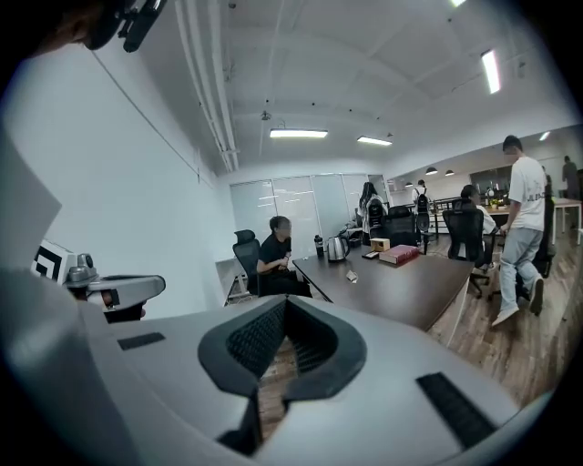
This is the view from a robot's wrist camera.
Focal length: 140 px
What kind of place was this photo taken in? An open-plan office
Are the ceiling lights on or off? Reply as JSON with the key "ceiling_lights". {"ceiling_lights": "on"}
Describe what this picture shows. A wide-angle view from a gripper shows an office with a dark table holding a few items, a person in black sitting at its far side, and a person in a white T-shirt walking on the right.
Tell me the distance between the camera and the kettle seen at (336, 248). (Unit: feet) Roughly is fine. 4 ft
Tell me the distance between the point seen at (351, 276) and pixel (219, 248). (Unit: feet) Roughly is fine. 8 ft
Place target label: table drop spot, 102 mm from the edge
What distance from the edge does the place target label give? The label gives 102 mm from the edge.
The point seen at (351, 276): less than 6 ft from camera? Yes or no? Yes
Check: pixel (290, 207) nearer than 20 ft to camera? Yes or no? Yes
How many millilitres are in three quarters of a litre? 750 millilitres
